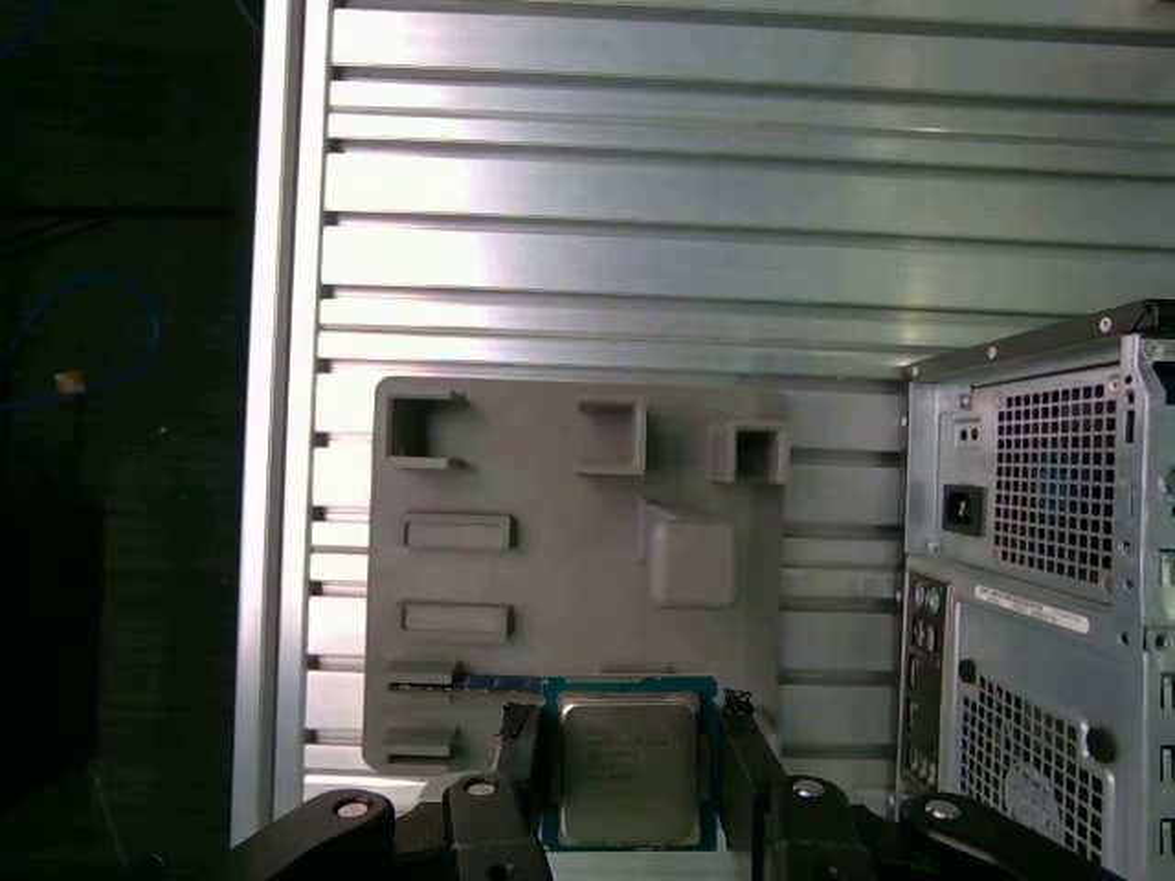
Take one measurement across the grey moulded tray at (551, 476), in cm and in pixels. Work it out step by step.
Physical size ≈ 21.8 cm
Opposite edges: (367, 572), (778, 583)
Apparent size = √((778 - 367)² + (583 - 572)²) = 411 px
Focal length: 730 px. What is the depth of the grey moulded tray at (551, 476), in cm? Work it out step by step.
Depth = focal length · physical size / apparent size = 730 · 21.8 / 411 = 38.7 cm
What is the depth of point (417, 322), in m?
0.392
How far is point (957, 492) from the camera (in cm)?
35.7
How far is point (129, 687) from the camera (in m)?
1.214
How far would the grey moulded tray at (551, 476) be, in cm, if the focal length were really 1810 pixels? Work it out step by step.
Depth = focal length · physical size / apparent size = 1810 · 21.8 / 411 = 96.0 cm
